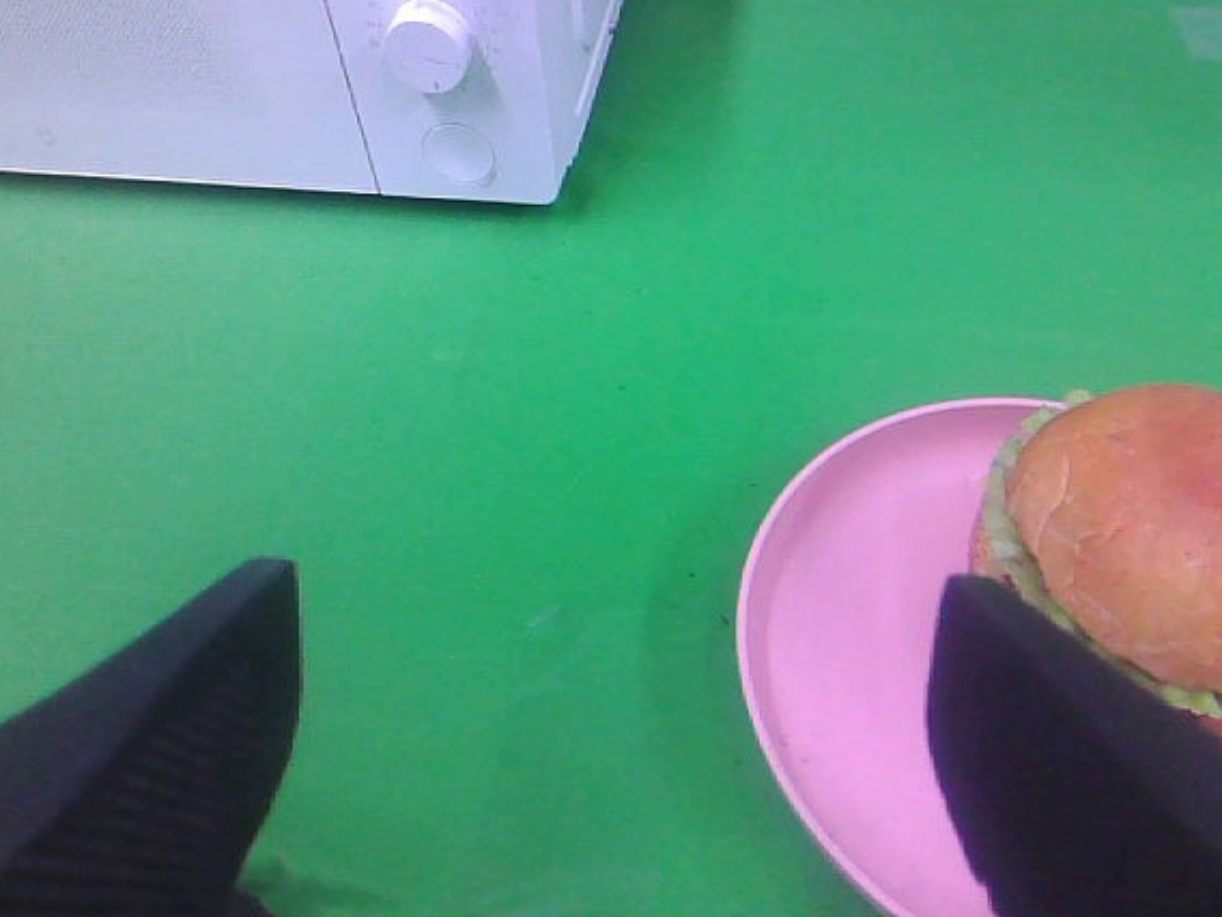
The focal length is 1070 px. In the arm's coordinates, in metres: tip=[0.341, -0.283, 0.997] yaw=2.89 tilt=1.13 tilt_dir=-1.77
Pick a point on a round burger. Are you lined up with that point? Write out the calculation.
Round burger: at (1164, 528)
Where the gripper would land, going straight down: below the picture
Gap right in the picture: about 0.130 m
Gap up in the picture: about 0.101 m
Picture right, in the arm's axes = (cos(yaw), sin(yaw)) = (cos(2.89), sin(2.89)) = (-0.969, 0.249)
Picture up, in the arm's axes = (-sin(yaw), cos(yaw)) = (-0.249, -0.969)
Move = gap right * picture right + gap up * picture up = 0.130 * (-0.969, 0.249) + 0.101 * (-0.249, -0.969) = (-0.151, -0.065) m
Goal = tip + move = (0.341, -0.283) + (-0.151, -0.065) = (0.190, -0.348) m
Length of the move = sqrt((-0.151)^2 + (-0.065)^2) = 0.164 m
Lined up (within 0.02 m)? 0.164 >= 0.02, so no
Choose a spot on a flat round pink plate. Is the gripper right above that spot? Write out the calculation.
Flat round pink plate: at (861, 616)
Where the gripper would land, going straight down: below the picture
Gap right in the picture: about 0.065 m
Gap up in the picture: about 0.136 m
Picture right, in the arm's axes = (cos(yaw), sin(yaw)) = (cos(2.89), sin(2.89)) = (-0.969, 0.249)
Picture up, in the arm's axes = (-sin(yaw), cos(yaw)) = (-0.249, -0.969)
Move = gap right * picture right + gap up * picture up = 0.065 * (-0.969, 0.249) + 0.136 * (-0.249, -0.969) = (-0.097, -0.116) m
Goal = tip + move = (0.341, -0.283) + (-0.097, -0.116) = (0.244, -0.399) m
Length of the move = sqrt((-0.097)^2 + (-0.116)^2) = 0.151 m
Lined up (within 0.02 m)? 0.151 >= 0.02, so no
